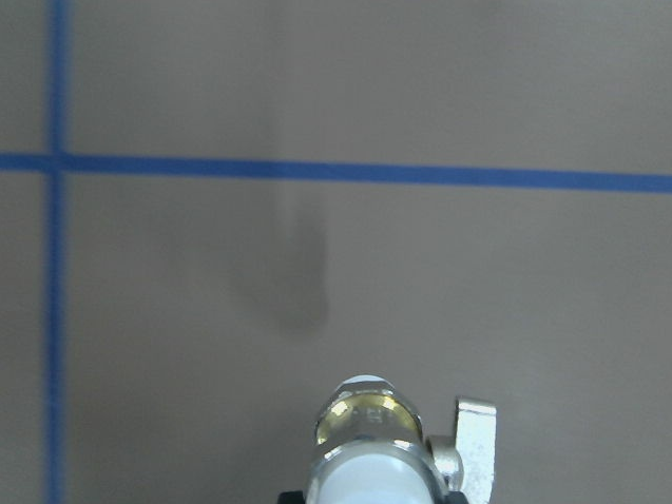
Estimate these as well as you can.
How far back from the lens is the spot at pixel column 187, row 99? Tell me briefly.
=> 258mm from the camera.
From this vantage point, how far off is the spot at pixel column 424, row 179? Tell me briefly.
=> Estimated at 265mm.
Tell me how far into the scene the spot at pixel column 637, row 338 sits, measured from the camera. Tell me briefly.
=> Somewhere near 277mm.
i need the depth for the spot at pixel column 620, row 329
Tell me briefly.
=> Around 276mm.
